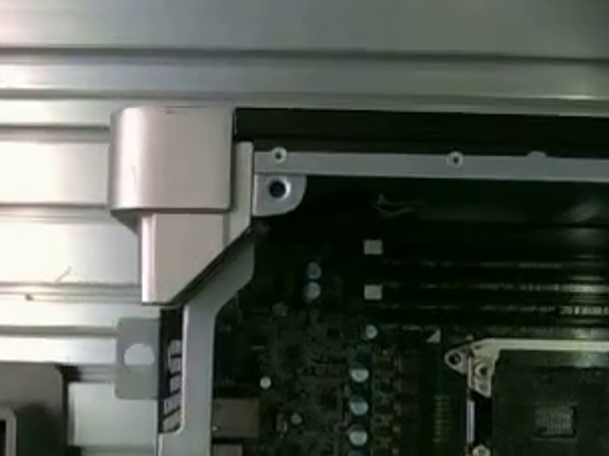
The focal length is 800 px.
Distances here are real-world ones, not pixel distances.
Question: What distance is there between pixel (185, 15) and pixel (321, 365)?
Answer: 18.7 cm

Question: Which is closer to the camera if you compare pixel (269, 151) and pixel (485, 267)?
Answer: pixel (269, 151)

Question: Farther one, pixel (119, 387) or pixel (321, 365)?
Answer: pixel (321, 365)

Question: How far is pixel (389, 291) from me, looking through this camera?
Answer: 36.5 cm

Question: How far into the scene is pixel (185, 15), counting from the camera?
Answer: 40.8 cm

Question: Find the distance between pixel (485, 267) and pixel (269, 151).
Answer: 17.6 cm

